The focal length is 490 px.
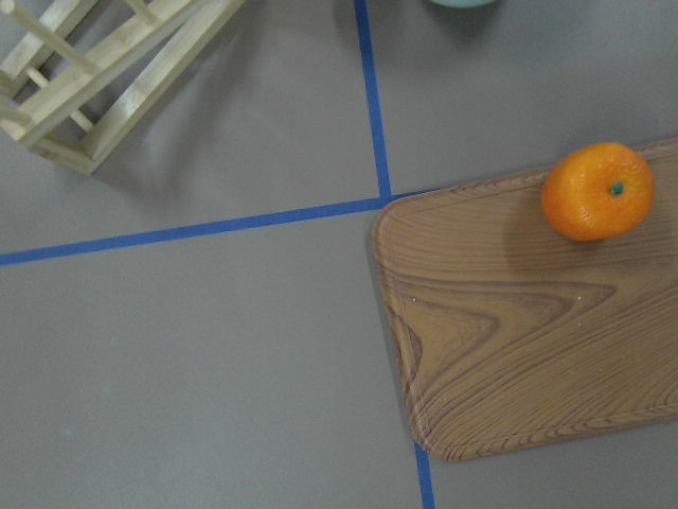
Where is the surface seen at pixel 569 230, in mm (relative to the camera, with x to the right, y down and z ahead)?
(170, -20, 365)

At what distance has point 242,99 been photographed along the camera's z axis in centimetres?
42.8

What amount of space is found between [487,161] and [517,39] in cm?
10.6

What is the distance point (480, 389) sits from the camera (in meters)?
0.397

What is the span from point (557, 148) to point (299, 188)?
0.219 meters

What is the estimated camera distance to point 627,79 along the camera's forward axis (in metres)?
0.408

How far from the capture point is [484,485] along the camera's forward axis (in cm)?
40.5

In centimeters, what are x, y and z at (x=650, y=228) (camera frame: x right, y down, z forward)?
(25.0, -2.3, 39.4)

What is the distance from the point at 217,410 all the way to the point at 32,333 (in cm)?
17.9

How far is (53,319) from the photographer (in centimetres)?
43.3

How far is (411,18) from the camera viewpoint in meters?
0.420

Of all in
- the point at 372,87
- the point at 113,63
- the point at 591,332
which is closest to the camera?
the point at 113,63

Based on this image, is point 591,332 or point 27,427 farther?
point 27,427

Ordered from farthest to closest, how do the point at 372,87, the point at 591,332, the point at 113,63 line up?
the point at 372,87 → the point at 591,332 → the point at 113,63

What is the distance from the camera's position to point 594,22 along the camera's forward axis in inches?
16.16

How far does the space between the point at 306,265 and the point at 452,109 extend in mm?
181

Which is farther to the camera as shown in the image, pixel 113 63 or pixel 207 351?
pixel 207 351

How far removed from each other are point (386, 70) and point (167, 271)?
0.255m

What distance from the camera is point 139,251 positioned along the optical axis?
0.430 m

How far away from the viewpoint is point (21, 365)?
0.434 m

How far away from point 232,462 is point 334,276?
181 mm

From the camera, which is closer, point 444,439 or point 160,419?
point 444,439

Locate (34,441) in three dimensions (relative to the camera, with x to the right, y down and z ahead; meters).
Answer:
(-0.268, 0.162, 0.431)
